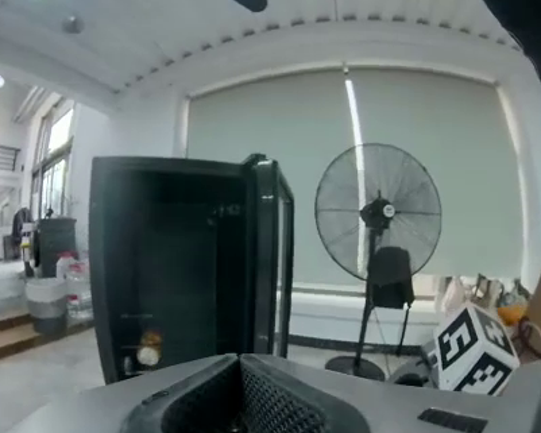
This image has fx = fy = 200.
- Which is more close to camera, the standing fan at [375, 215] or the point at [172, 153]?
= standing fan at [375, 215]
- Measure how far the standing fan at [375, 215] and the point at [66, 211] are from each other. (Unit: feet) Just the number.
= 13.2
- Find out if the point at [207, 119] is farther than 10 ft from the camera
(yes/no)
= no
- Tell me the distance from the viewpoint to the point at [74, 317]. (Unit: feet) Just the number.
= 3.8
